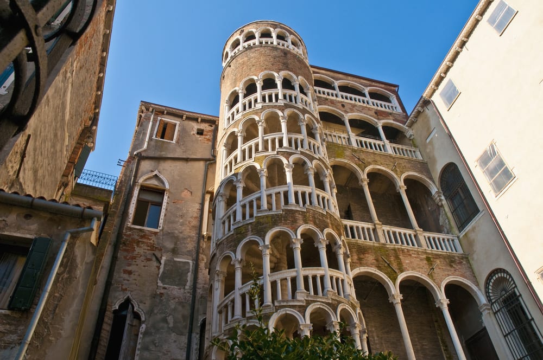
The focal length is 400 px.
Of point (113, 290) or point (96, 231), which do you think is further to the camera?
point (113, 290)

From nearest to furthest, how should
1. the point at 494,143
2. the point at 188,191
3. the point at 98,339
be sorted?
the point at 98,339, the point at 494,143, the point at 188,191

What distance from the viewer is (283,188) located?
1364cm

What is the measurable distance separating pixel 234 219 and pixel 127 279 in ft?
14.5

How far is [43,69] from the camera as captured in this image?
3.25 metres

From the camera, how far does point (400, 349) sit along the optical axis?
13781mm

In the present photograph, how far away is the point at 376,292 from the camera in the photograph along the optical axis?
15.1m

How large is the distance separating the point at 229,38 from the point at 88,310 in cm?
1555

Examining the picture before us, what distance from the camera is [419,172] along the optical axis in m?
18.7

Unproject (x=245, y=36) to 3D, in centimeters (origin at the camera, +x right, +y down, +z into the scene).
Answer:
(-139, -772, 2164)

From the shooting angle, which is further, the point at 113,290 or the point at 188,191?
the point at 188,191

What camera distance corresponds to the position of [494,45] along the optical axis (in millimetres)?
15820

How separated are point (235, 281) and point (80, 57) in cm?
898

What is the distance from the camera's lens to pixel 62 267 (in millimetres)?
8023

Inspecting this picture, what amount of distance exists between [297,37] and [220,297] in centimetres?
1547

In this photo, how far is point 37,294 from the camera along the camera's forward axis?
7406mm

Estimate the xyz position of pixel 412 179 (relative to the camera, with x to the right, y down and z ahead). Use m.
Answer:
(6.76, -0.01, 19.23)

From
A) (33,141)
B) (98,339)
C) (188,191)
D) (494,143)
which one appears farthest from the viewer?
(188,191)

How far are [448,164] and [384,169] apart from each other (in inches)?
111

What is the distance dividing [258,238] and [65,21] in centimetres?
937

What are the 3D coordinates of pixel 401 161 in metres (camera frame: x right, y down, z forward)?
(6.09, -0.85, 18.92)

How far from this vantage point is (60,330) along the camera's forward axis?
7469 millimetres

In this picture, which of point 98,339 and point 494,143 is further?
point 494,143
